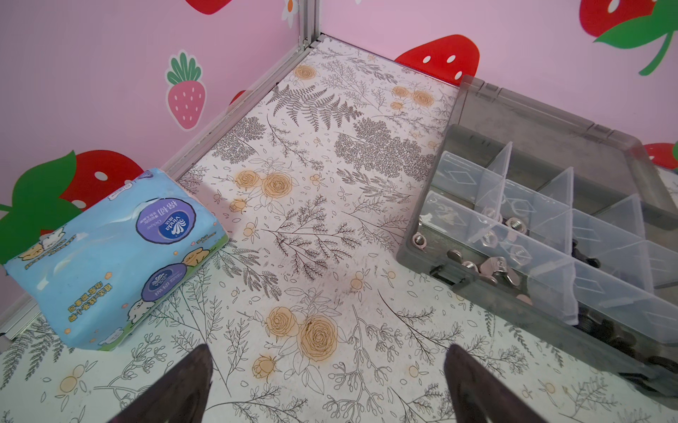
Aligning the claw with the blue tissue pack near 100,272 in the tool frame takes 18 centimetres to the left and 3 centimetres down.
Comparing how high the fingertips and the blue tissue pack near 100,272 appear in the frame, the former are lower.
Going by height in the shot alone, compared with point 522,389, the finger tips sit higher.
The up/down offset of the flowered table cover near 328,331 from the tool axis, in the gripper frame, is 11 centimetres down.
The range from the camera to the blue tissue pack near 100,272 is 19 centimetres.
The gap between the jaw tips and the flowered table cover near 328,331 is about 16 centimetres.
